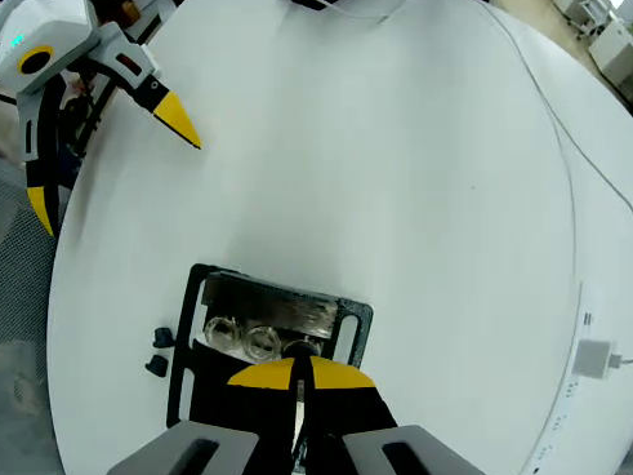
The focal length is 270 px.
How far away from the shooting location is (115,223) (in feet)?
0.66

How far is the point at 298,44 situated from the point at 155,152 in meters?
0.18

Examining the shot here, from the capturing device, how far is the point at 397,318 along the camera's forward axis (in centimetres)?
19.1

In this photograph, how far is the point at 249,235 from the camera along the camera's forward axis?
7.86 inches

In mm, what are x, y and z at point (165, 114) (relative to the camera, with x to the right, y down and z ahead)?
(-105, -87, 157)

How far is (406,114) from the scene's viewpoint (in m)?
0.22

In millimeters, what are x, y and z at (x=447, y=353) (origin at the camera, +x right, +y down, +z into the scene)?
(106, 92, 186)

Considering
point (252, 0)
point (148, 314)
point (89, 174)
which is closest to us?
point (148, 314)

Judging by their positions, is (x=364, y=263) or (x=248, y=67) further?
(x=248, y=67)

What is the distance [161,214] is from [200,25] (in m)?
0.25

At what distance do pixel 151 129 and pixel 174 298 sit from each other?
0.16 meters

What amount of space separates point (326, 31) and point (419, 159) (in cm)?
17.8

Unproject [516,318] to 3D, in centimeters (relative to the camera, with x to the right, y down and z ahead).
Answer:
(18.1, 7.3, 19.1)

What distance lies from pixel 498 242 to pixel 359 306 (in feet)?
0.45

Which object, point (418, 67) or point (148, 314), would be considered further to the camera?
point (418, 67)

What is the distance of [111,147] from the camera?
0.21 m

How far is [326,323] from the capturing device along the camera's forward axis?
148 millimetres

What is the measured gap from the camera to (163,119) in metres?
0.16

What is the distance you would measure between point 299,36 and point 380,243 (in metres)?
0.23

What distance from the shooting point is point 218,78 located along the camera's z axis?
0.23 meters

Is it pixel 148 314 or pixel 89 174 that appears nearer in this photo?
pixel 148 314

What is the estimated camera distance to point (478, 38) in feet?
0.81

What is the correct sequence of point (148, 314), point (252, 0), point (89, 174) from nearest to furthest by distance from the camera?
1. point (148, 314)
2. point (89, 174)
3. point (252, 0)
